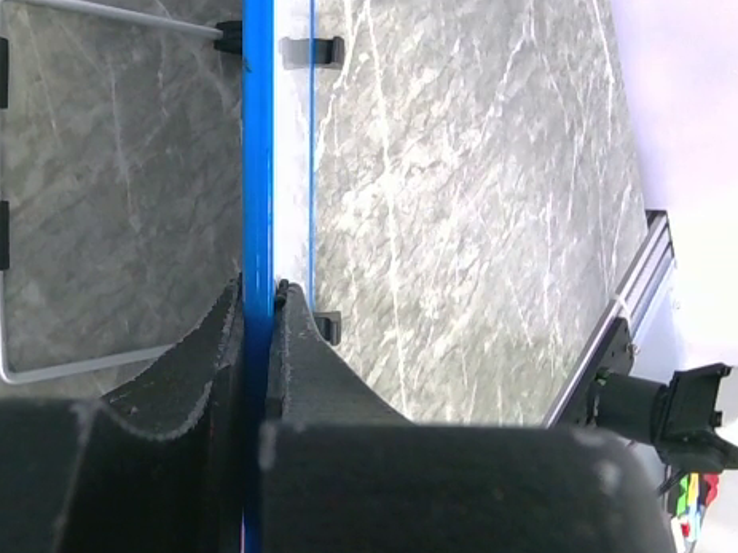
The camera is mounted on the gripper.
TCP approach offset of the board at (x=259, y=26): 20 millimeters.
